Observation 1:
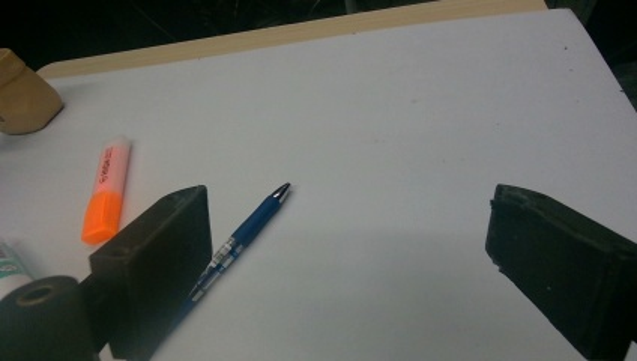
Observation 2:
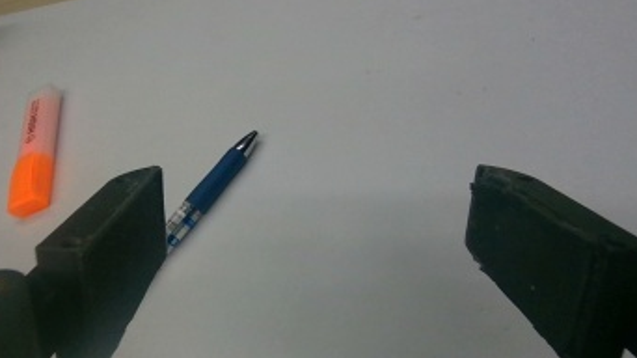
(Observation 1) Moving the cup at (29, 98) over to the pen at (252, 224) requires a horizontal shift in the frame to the right.
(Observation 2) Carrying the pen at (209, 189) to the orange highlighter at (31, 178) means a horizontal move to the left in the frame.
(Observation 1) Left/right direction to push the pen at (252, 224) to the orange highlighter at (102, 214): left.
